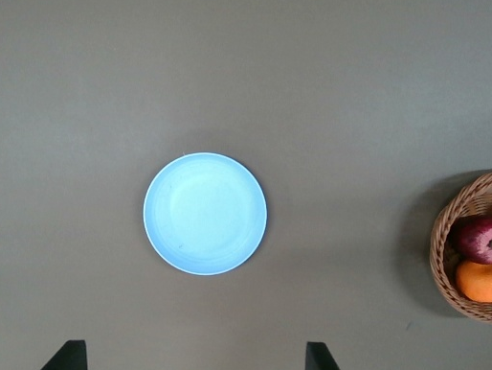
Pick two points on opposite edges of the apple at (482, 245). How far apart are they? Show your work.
Physical span ≈ 6.9 cm
Endpoints: (482, 216), (482, 263)
Span in the image = 263 - 216 = 47 px
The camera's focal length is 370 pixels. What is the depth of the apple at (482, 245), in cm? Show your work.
Depth = focal length × physical span / span in the image = 370 × 6.9 / 47 = 54.3 cm
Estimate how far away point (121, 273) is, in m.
0.641
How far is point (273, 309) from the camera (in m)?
0.646
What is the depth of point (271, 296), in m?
0.643
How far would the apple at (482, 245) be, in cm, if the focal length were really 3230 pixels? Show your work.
Depth = focal length × physical span / span in the image = 3230 × 6.9 / 47 = 474.2 cm
